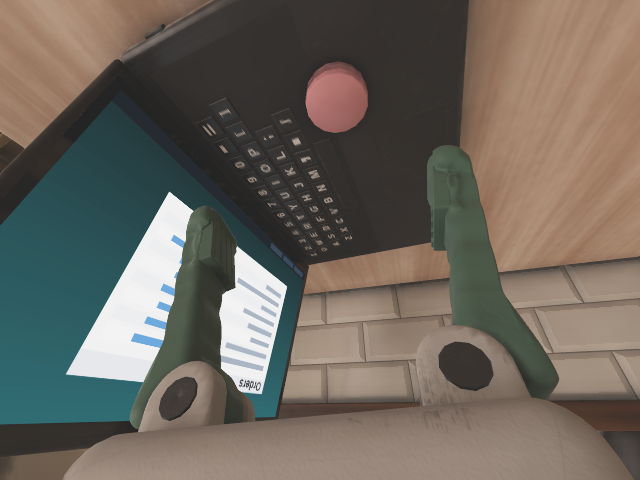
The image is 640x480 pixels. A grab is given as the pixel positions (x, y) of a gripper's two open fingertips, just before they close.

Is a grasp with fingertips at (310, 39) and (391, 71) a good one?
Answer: No

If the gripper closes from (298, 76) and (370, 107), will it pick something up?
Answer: Yes

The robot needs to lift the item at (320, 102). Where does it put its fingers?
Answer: [[292, 98], [382, 87]]

